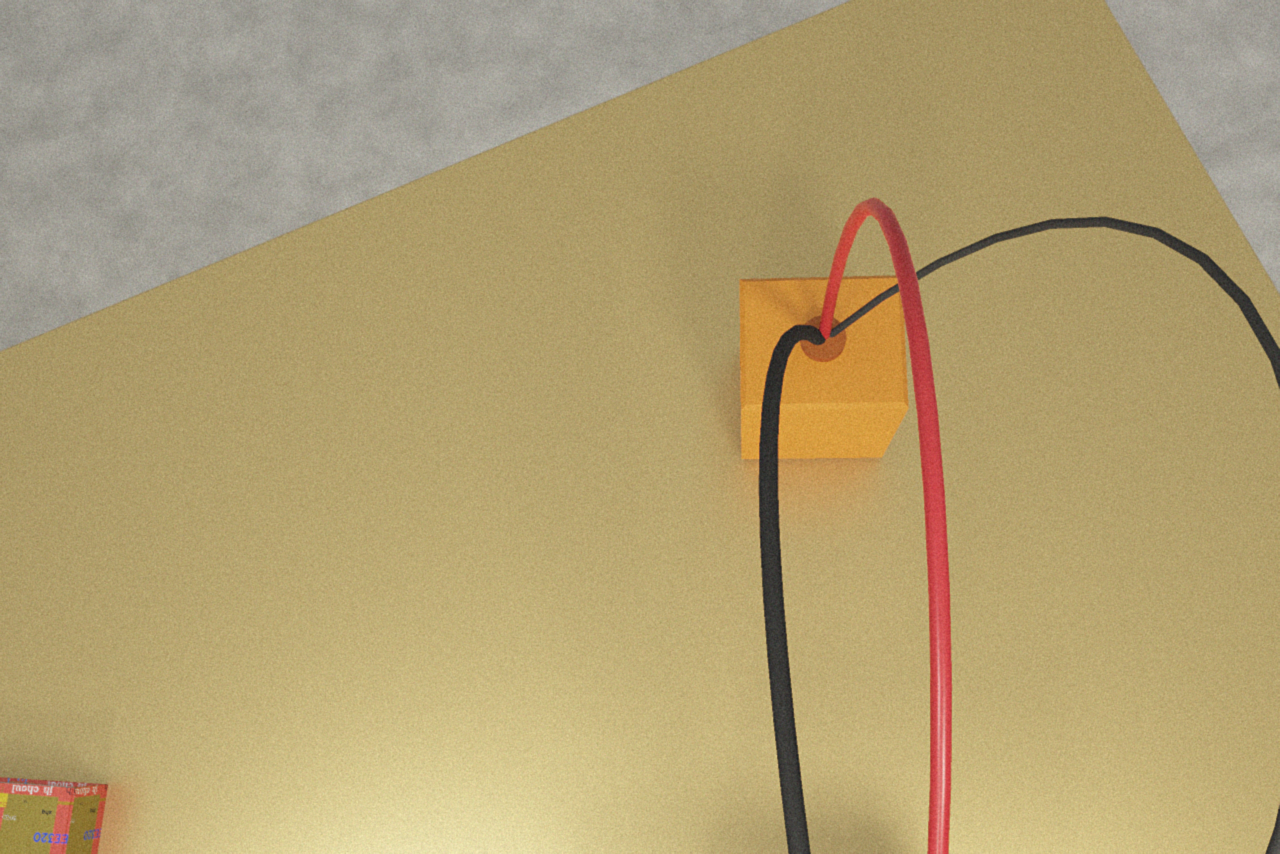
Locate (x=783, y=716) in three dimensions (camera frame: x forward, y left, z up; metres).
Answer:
(0.322, -0.040, -0.080)

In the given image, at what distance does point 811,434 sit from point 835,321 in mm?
60

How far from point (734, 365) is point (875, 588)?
125mm

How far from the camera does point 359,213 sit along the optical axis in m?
0.598

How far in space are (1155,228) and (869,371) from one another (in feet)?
0.509

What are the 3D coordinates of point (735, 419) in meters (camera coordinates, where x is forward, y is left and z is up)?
(0.555, -0.046, 0.004)

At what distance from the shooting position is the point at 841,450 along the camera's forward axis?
0.528 metres

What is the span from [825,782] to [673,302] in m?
0.235

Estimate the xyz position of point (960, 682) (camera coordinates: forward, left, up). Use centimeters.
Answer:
(51.7, -14.3, -11.4)

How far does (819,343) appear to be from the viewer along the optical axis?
45.4 centimetres

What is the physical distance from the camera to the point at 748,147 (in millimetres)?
588

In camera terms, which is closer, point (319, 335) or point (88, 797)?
point (88, 797)

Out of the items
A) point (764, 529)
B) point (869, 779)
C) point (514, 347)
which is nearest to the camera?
point (764, 529)

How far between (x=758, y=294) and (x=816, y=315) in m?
0.025

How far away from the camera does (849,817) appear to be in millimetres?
508

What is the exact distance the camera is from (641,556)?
1.781 ft

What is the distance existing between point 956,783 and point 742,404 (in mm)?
197

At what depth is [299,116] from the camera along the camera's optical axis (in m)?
1.614

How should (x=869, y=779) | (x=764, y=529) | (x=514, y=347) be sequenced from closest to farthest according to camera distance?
(x=764, y=529)
(x=869, y=779)
(x=514, y=347)

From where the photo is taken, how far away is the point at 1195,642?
0.513 m

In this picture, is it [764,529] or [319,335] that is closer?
[764,529]

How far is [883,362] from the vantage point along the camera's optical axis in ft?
1.501
